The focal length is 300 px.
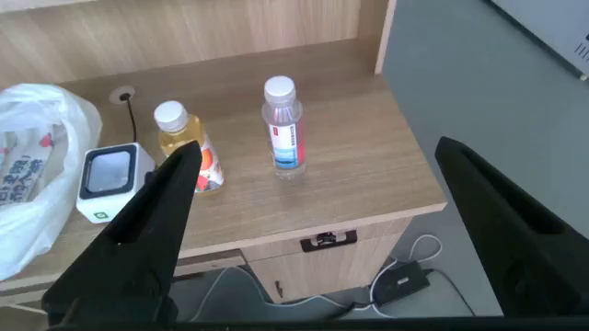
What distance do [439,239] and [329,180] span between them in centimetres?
91.2

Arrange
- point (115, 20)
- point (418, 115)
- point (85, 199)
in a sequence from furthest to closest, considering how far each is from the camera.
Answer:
point (418, 115), point (115, 20), point (85, 199)

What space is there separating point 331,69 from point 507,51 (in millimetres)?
1760

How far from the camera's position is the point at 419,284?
1.114 meters

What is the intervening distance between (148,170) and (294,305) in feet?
2.519

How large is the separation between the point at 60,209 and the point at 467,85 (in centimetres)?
192.1

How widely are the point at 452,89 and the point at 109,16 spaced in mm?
1687

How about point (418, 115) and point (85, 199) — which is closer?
point (85, 199)

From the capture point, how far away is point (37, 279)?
0.436m

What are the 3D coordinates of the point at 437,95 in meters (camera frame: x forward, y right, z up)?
(1.667, 0.812, 0.384)

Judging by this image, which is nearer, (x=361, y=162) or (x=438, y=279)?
(x=361, y=162)

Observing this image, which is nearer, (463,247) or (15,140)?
(15,140)

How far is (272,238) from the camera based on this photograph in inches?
18.69

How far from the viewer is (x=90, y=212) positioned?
472mm

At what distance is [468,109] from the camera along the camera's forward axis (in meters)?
1.605

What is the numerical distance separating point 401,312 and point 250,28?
1.066m

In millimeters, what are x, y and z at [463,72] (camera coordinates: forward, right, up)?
(1768, 1017, 545)

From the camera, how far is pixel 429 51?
1854 millimetres

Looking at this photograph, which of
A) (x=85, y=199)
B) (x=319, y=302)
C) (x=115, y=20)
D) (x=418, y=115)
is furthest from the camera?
(x=418, y=115)

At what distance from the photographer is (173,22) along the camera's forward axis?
2.006 ft

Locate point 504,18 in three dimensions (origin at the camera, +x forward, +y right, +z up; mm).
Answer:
(1986, 1424, 971)

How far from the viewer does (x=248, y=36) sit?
2.202 ft

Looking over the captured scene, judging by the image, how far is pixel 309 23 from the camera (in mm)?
665
